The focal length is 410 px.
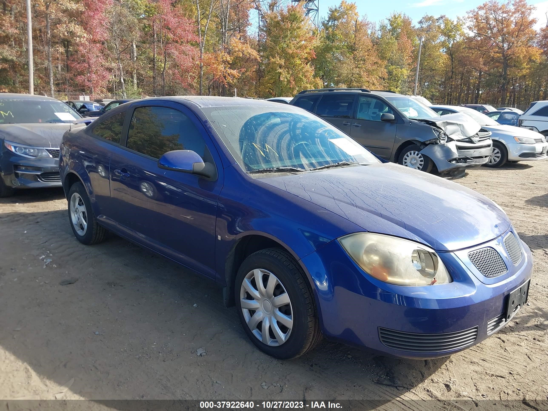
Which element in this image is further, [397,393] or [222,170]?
[222,170]

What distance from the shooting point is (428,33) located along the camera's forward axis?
54.5 meters

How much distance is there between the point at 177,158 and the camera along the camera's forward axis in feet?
10.1

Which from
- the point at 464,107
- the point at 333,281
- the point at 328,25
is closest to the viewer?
the point at 333,281

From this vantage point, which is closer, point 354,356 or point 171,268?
point 354,356

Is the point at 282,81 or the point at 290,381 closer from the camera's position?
the point at 290,381

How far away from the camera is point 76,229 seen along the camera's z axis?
485 centimetres

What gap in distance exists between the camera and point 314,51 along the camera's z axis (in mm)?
38594

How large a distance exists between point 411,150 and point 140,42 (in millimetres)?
33035

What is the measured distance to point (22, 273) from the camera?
4.00 metres

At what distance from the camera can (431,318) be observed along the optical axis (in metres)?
2.21

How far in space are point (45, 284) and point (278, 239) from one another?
2501 mm

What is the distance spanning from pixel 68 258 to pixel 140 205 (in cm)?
133

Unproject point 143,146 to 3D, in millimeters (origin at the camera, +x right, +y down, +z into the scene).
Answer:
(-1199, -545, 3811)

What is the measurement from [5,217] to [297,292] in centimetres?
514

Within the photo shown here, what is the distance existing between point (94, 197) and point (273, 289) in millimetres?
2617

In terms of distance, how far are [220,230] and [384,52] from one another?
4678cm

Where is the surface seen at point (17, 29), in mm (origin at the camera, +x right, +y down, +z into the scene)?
(-18911, -12971, 30578)

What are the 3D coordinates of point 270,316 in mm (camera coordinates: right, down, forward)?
(-22, 737, 2740)

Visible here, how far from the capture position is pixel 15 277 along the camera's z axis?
391cm

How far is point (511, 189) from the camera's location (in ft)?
27.7

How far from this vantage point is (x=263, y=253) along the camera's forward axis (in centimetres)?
271

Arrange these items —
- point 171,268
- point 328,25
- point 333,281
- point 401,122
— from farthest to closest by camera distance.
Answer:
1. point 328,25
2. point 401,122
3. point 171,268
4. point 333,281
